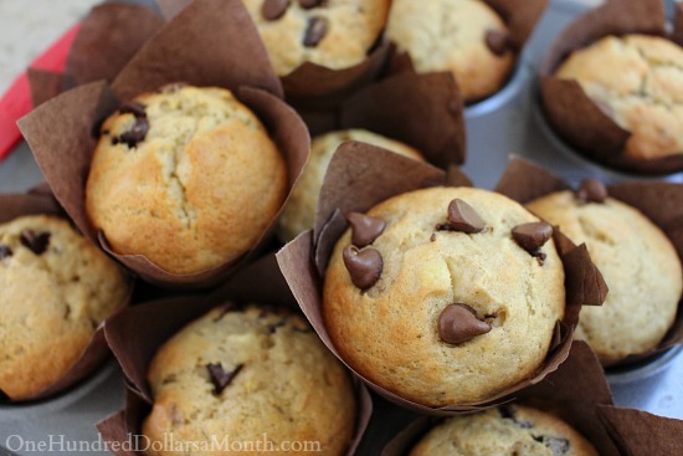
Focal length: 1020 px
Question: How much further from the camera does the brown parchment liner at (374, 186) appear to be than the chocolate chip at (460, 324) (centimetres)?
Answer: 4.9

Question: How much further from the camera does the point at (416, 40) appear to be than the muffin at (443, 295) (centimetres)?
Answer: 11.0

Question: From where this photo was taken, how far away is the point at (251, 349) (centimetres)?
Answer: 29.9

Question: Where along the depth axis is the point at (14, 343), counting from the camera (centimetres)?
Answer: 29.6

Question: What depth does the camera see the point at (6, 290) at (centimetres)?
Answer: 29.9

